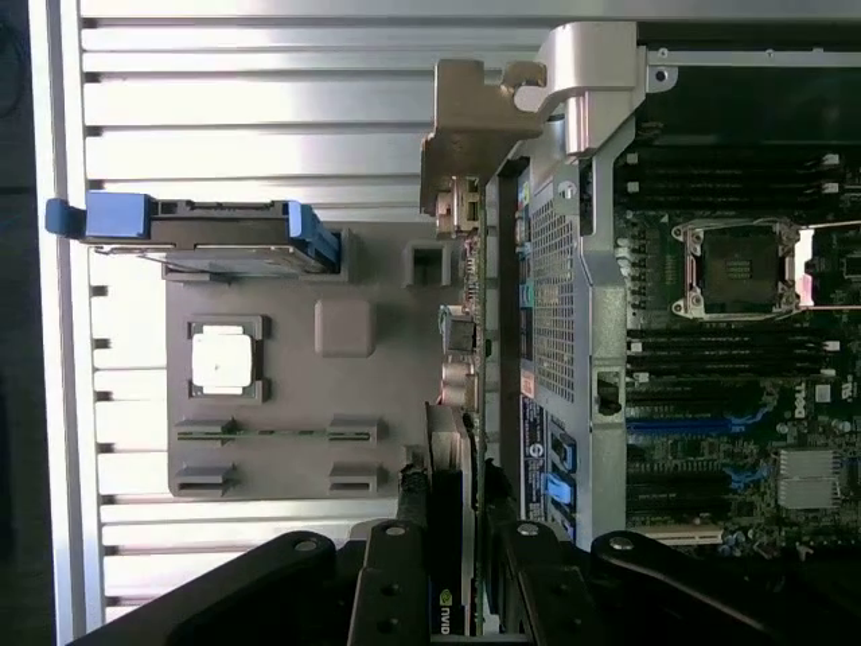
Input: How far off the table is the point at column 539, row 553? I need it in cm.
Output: Approximately 31 cm.
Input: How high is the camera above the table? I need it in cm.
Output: Approximately 40 cm.
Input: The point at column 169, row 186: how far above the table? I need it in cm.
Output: Approximately 0 cm.
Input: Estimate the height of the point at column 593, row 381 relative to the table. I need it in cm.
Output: Approximately 16 cm.
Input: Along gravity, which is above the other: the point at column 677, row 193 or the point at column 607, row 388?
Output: The point at column 607, row 388.
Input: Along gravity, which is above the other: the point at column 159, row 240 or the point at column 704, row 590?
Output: The point at column 704, row 590.
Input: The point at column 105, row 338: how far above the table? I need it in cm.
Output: Approximately 0 cm.
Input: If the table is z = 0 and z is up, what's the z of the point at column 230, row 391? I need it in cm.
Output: Approximately 2 cm.
